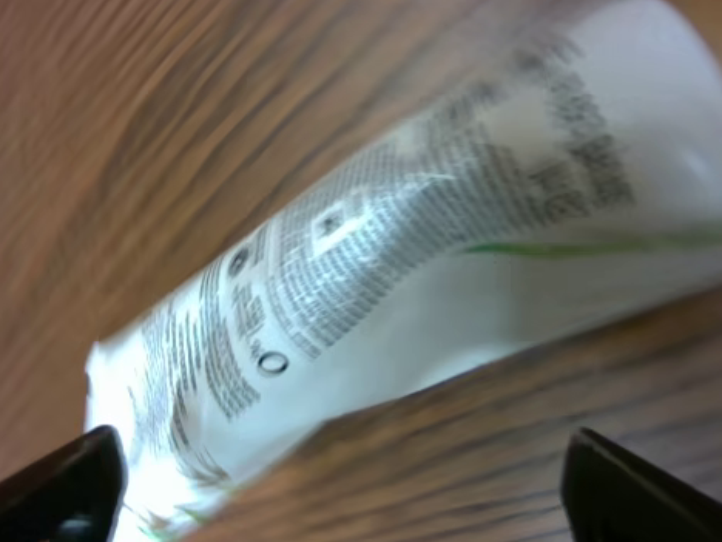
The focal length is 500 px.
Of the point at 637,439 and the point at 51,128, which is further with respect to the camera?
the point at 51,128

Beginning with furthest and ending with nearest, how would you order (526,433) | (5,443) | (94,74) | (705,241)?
(5,443) → (94,74) → (526,433) → (705,241)

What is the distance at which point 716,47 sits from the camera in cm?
10.5

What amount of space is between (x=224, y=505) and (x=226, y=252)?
9.1 centimetres

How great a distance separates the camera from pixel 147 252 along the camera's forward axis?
0.16m

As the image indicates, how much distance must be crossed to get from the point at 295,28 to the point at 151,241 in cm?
8.0

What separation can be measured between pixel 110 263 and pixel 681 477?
17.8cm

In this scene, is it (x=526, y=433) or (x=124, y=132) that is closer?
(x=526, y=433)

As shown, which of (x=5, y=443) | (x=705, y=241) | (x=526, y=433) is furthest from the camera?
(x=5, y=443)

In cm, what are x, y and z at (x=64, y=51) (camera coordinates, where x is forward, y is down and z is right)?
(15.8, -7.1, -9.7)

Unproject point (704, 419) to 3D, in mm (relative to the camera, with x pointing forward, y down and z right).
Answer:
(119, 35, 80)

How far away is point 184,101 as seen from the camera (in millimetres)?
147

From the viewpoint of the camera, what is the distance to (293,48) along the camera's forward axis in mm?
133

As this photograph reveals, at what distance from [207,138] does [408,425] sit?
102mm

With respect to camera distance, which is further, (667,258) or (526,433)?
(526,433)

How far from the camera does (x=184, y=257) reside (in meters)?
0.16

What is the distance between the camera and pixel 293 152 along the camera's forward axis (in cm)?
13.9

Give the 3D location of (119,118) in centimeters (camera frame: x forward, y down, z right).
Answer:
(15.5, -4.9, -7.7)

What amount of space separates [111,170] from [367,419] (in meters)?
0.11

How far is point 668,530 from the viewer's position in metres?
0.07

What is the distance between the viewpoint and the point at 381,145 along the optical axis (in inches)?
5.00

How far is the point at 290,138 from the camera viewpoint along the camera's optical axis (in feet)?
0.45

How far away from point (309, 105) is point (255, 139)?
19mm
